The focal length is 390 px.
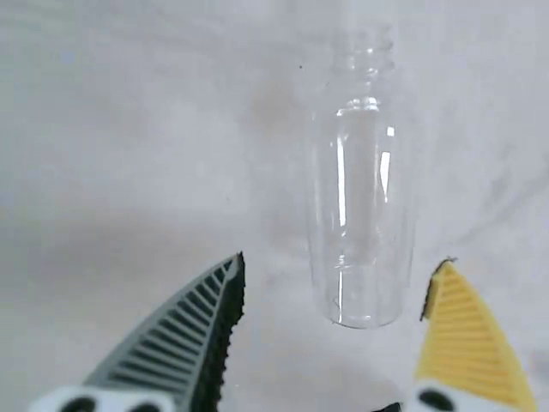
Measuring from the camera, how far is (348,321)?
209 millimetres

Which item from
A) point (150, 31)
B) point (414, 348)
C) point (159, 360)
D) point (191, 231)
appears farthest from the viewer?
point (414, 348)

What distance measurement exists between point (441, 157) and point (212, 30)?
103mm

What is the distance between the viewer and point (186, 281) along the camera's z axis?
18.9 cm

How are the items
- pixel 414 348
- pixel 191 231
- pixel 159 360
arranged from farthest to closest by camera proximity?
pixel 414 348, pixel 191 231, pixel 159 360

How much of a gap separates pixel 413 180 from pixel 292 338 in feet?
0.355

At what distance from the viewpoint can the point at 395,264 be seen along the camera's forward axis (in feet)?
0.624

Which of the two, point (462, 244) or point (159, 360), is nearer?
point (159, 360)

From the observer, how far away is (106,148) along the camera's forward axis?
15.3cm

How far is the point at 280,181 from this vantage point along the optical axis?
0.164 meters

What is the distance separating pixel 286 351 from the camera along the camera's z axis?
21.9 cm

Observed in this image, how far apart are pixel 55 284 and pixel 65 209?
0.044 m

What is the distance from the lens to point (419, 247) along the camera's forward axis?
186 millimetres

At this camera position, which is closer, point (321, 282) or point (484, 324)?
point (484, 324)

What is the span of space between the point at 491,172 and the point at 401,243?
0.049m

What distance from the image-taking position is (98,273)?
0.603 feet

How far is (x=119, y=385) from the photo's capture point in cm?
7.8

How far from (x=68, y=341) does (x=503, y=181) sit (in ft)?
0.746

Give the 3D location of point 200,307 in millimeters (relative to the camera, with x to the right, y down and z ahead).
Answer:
(-20, 26, 103)

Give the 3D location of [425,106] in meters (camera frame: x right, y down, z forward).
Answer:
(0.058, -0.040, 0.151)

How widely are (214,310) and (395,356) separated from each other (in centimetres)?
16.2

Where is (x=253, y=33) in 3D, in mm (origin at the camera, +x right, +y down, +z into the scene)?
(-8, -61, 135)
